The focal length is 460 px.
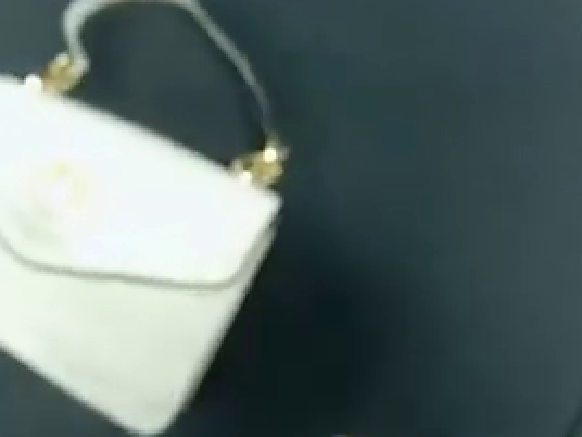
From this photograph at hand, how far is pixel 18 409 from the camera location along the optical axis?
0.242 metres

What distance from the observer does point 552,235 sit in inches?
10.83

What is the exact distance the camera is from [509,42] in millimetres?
296

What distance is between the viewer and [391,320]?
262 mm

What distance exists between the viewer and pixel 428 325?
0.262 m

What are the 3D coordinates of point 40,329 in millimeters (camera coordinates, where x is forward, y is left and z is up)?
(197, 121, -53)

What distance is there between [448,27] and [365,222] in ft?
0.511

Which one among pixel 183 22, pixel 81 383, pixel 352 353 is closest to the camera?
pixel 81 383

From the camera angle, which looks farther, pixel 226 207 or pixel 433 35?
pixel 433 35

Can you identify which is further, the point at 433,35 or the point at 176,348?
the point at 433,35

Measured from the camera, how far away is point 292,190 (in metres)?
0.271

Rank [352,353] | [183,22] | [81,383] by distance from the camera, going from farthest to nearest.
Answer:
[183,22]
[352,353]
[81,383]

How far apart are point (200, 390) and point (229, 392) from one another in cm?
1.7

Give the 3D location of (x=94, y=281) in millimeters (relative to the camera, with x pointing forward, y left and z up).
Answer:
(201, 91, -29)

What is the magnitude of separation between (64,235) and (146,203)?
4.4cm

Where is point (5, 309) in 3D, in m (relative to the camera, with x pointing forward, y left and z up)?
(0.197, 0.142, -0.044)

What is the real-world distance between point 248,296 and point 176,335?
0.068 metres

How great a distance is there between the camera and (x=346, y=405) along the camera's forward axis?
253 mm

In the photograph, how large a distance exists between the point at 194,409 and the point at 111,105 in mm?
197

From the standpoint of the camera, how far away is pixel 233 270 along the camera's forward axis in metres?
0.204

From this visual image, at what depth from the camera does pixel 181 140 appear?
0.273 meters

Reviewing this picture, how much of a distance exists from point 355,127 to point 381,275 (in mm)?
88
